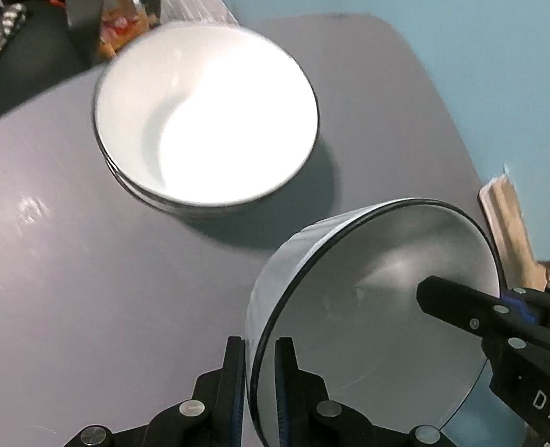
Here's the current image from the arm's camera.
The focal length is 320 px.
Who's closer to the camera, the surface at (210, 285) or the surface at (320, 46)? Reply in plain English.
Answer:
Pretty sure it's the surface at (210, 285).
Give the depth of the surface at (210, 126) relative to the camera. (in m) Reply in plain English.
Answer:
Maybe 0.202 metres.
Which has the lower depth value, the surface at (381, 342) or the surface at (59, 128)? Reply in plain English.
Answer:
The surface at (381, 342) is in front.
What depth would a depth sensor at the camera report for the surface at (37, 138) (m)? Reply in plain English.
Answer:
Approximately 0.177 metres.
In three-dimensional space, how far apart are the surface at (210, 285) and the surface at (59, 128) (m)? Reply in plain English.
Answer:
roughly 0.157 metres
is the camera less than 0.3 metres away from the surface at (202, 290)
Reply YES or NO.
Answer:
YES
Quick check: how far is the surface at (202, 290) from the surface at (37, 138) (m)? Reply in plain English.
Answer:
About 0.162 metres apart.
